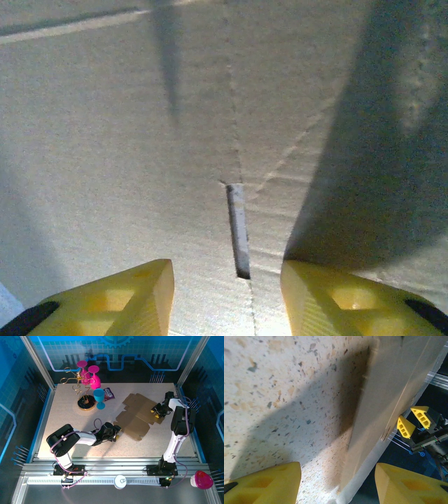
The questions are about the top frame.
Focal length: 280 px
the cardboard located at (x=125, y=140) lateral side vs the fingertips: Left
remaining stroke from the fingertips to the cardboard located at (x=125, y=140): 1.0 inches
